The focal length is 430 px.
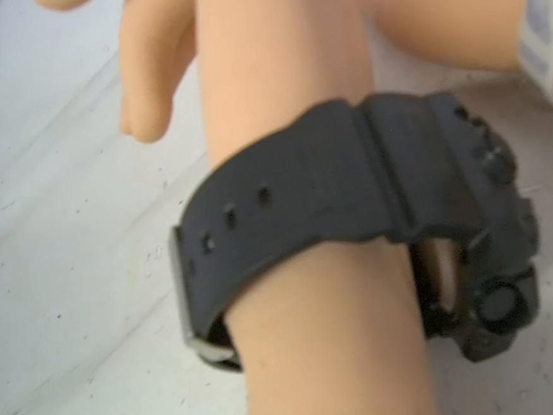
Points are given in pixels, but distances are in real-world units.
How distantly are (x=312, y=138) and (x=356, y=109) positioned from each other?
10 millimetres

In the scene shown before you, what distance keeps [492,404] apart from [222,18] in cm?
10.8

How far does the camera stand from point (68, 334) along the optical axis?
23.2 centimetres

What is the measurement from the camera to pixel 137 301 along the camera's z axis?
8.18 inches

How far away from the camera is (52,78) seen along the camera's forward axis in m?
0.364

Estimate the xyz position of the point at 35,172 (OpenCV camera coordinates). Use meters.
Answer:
(-0.145, -0.017, 0.323)

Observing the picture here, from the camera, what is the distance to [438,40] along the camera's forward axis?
0.136 metres

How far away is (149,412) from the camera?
0.177m

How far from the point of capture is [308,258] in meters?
0.073

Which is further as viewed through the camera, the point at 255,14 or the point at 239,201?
the point at 255,14

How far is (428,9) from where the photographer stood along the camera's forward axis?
13.3 centimetres

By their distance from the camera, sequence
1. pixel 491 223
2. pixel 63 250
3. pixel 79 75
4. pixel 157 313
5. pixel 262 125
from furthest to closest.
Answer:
pixel 79 75 > pixel 63 250 > pixel 157 313 > pixel 262 125 > pixel 491 223

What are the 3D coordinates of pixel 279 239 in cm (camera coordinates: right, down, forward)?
(0.1, 0.5, 7.2)

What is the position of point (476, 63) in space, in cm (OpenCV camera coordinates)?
(6.3, -4.3, 12.9)

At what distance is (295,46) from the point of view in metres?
0.095

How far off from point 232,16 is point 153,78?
0.067m

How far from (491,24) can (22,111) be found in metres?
0.349

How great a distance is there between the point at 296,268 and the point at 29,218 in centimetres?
27.2

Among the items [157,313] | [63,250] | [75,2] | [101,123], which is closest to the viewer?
[75,2]

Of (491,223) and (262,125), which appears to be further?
(262,125)

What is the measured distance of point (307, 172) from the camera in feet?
0.246

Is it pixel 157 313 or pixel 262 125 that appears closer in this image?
pixel 262 125

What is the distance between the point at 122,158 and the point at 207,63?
171 mm
